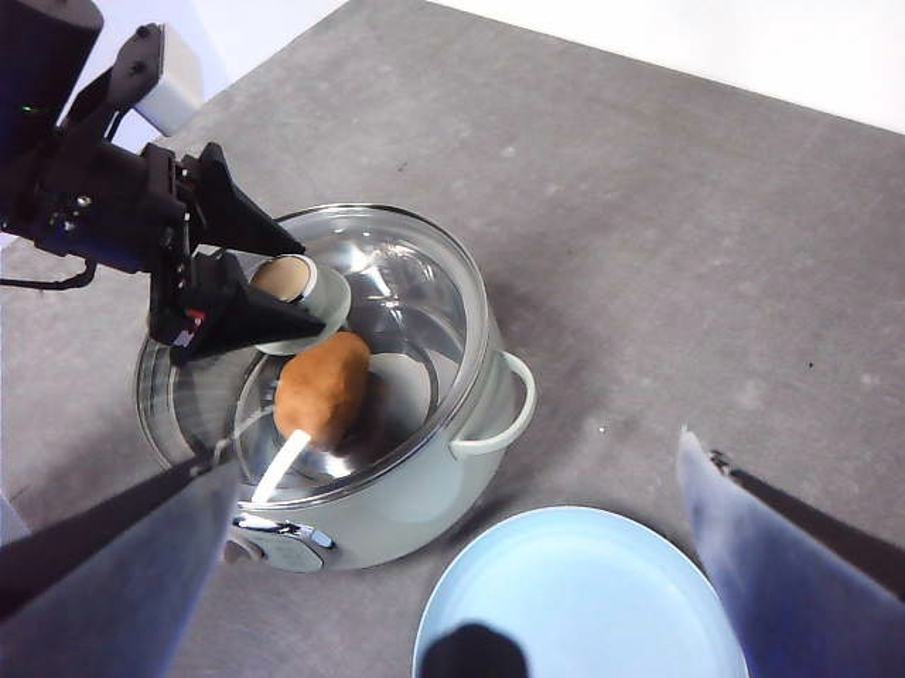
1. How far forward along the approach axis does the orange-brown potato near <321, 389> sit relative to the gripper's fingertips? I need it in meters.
Looks like 0.276 m.
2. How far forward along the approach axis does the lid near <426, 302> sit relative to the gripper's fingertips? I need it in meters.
Looks like 0.350 m.
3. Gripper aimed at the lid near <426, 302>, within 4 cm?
nope
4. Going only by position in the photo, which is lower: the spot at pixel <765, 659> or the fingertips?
In the photo, the spot at pixel <765, 659> appears lower than the fingertips.
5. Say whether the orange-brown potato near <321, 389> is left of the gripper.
yep
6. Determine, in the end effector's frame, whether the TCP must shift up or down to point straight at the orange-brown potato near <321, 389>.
You'd move down.
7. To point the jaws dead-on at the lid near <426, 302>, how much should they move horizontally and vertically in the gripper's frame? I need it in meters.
It's 0.028 m to the left and 0.080 m down.
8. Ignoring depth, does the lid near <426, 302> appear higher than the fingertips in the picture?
Yep.
